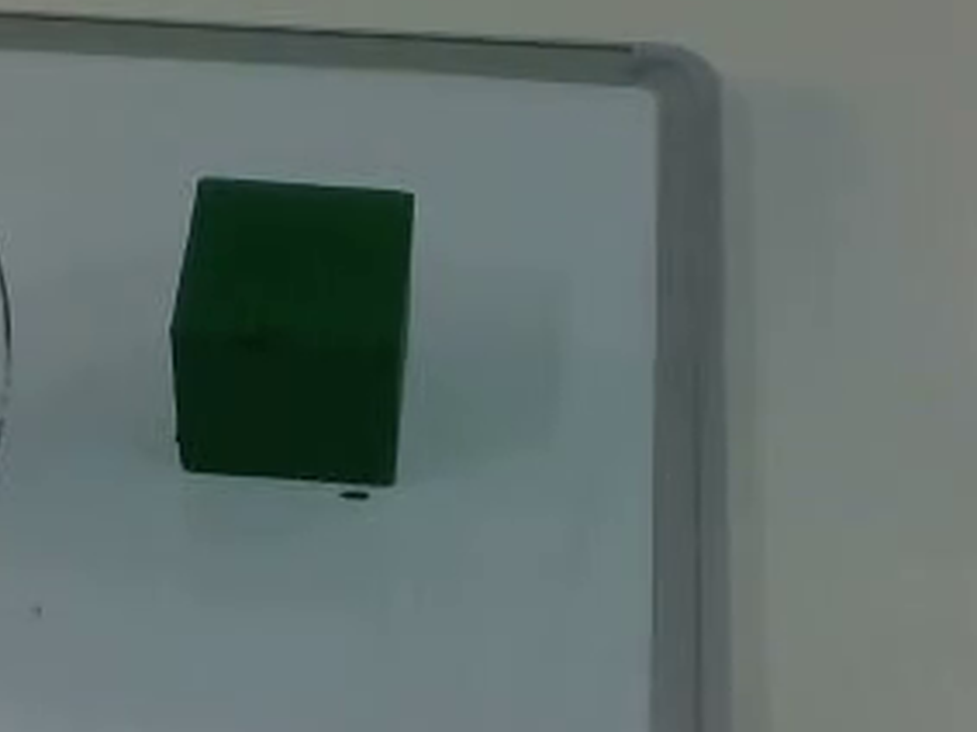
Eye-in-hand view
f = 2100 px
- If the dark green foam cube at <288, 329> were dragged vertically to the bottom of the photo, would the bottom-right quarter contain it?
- No.
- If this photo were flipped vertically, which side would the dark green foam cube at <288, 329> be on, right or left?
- Left.
